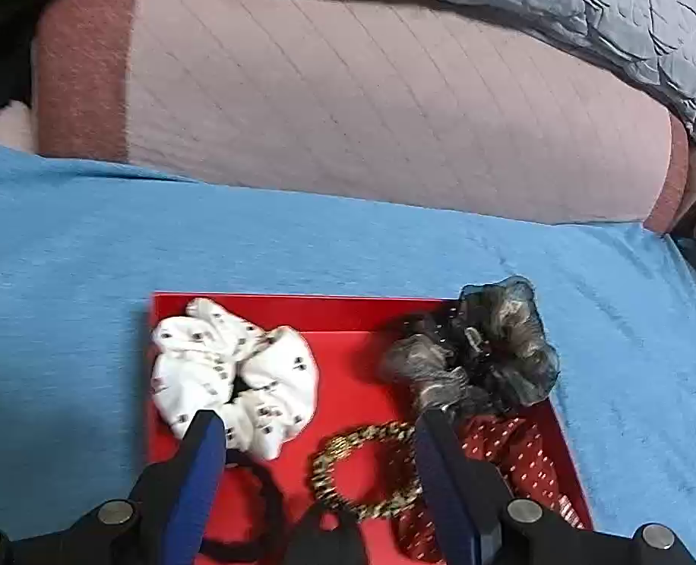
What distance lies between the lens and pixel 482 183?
1.469ft

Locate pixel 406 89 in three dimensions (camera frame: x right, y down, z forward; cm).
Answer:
(5.0, -16.3, 37.1)

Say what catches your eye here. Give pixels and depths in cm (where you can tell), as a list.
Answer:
- black hair tie [250,515]
- dotted red scrunchie [523,454]: 21.6 cm

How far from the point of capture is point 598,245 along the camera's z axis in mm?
494

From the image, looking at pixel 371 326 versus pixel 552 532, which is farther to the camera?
pixel 371 326

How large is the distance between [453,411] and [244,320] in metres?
0.13

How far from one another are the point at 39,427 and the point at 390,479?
0.19 m

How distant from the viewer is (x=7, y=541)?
5.8 cm

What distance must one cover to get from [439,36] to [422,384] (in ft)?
0.96

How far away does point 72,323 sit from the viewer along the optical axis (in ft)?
0.79

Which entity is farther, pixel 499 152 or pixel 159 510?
pixel 499 152

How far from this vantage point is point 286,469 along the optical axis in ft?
0.74

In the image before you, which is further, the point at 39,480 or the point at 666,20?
the point at 666,20

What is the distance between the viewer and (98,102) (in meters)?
0.32

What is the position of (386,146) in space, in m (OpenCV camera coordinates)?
(0.034, -0.120, 0.399)

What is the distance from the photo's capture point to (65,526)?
16.8cm

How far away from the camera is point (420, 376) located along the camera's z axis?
10.01 inches

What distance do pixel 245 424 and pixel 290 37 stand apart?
28.4cm
